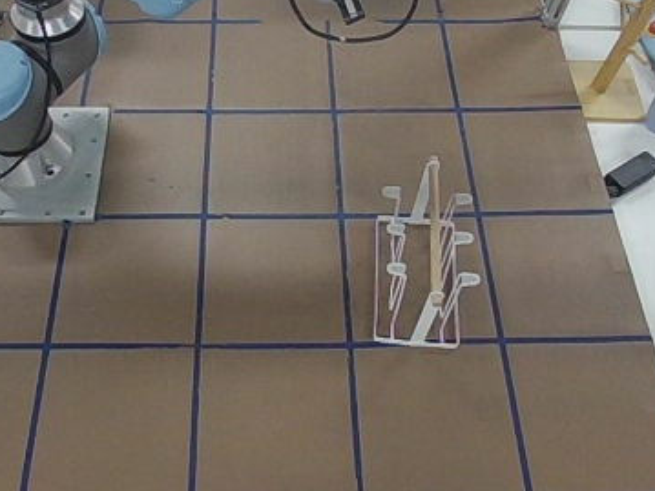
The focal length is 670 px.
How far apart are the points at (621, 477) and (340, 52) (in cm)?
91.3
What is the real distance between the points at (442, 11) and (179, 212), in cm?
73.0
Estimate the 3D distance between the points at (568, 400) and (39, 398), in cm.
80.0
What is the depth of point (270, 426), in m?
1.001
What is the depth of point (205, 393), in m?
1.026
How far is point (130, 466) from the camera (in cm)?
97.3
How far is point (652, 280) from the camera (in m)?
1.203
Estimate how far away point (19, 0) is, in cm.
101.9
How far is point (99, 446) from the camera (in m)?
0.988
